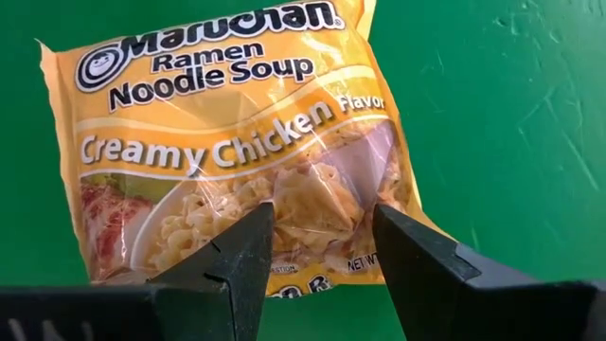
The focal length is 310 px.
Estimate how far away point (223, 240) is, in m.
0.08
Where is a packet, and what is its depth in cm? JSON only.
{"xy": [225, 114], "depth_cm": 9.9}
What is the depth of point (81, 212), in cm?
10.0
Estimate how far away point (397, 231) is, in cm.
8.6
